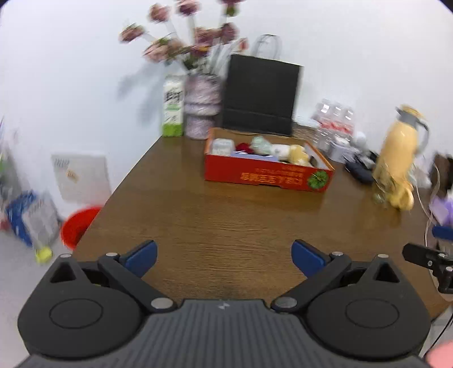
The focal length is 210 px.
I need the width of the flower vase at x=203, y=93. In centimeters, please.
In reality, the flower vase at x=203, y=93 is 12.7 cm wide.
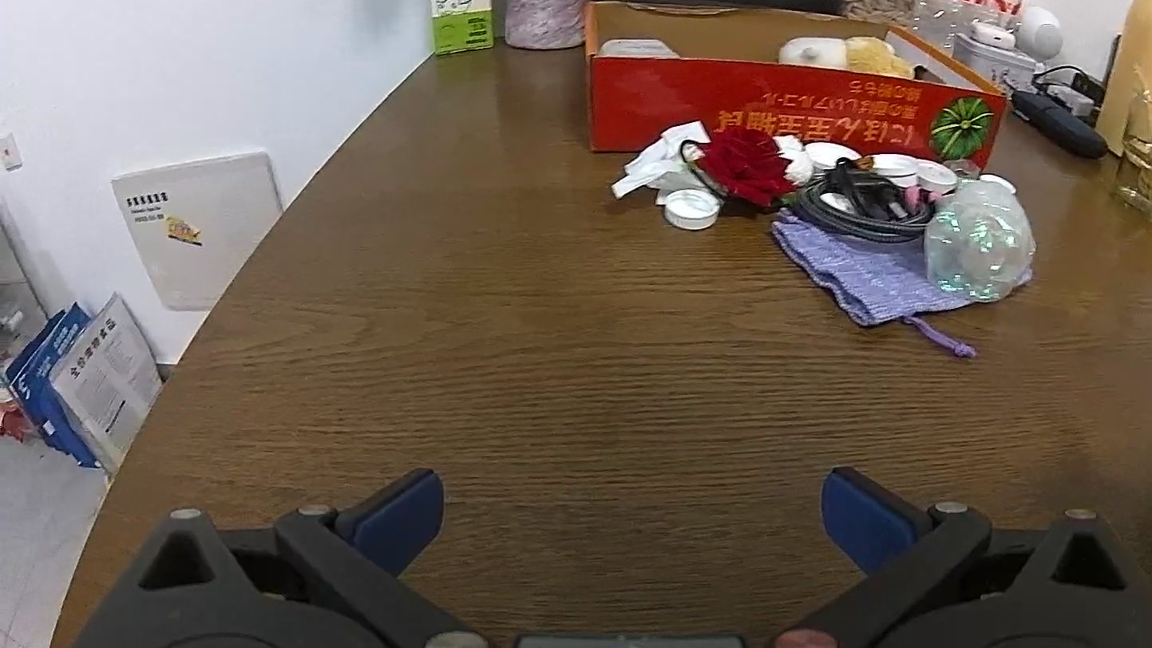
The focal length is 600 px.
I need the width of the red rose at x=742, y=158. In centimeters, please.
In reality, the red rose at x=742, y=158 is 5.4 cm wide.
